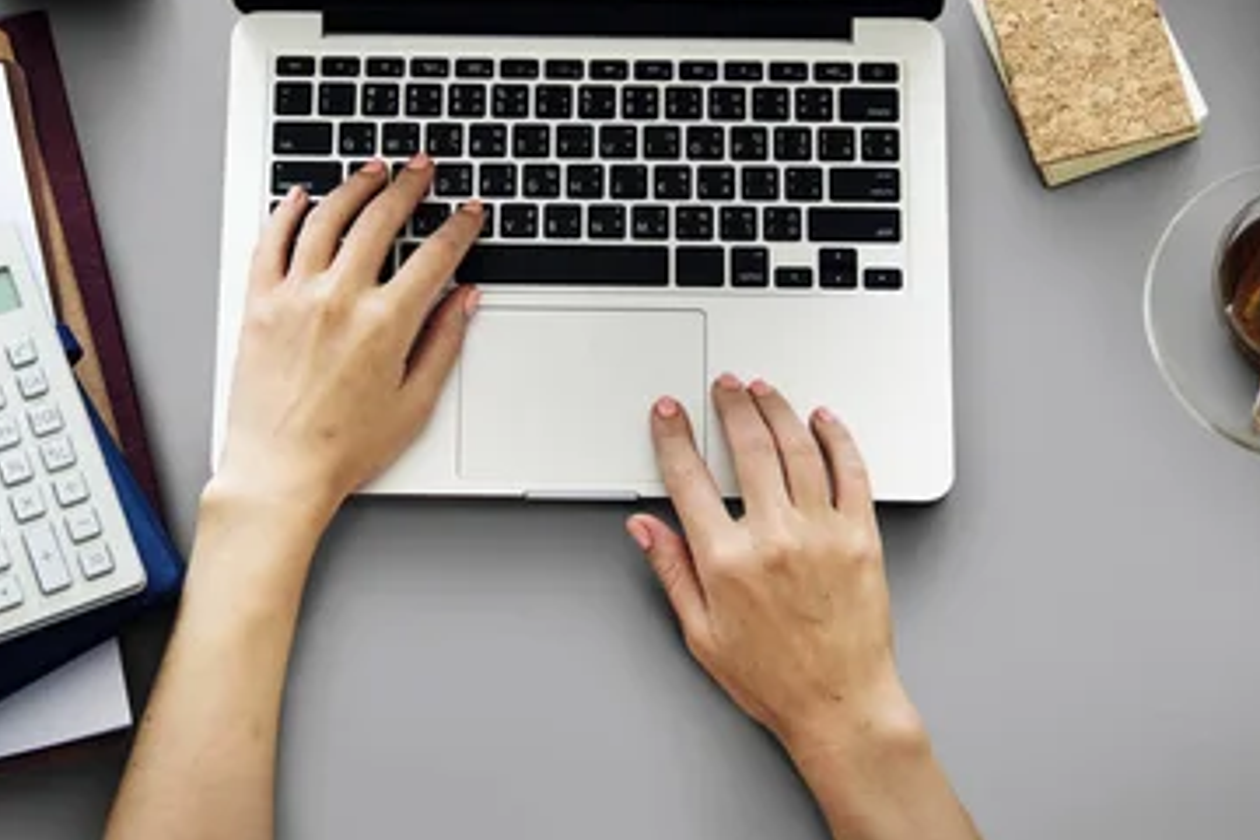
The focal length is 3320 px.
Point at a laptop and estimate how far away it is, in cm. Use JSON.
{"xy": [614, 33], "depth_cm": 143.1}
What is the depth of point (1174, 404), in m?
1.415
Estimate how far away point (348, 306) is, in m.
1.395
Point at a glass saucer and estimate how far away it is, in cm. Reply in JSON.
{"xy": [1237, 379], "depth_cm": 140.9}
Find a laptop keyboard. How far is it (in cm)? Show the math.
Pixel: (624, 166)
Endpoints: (274, 124), (897, 194)
Apparent size = √((897 - 274)² + (194 - 124)²) = 627 px
Actual size ≈ 26.8 cm
Depth = focal length × actual size / apparent size = 3320 × 26.8 / 627 = 141.9 cm
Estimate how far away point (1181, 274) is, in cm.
142.2
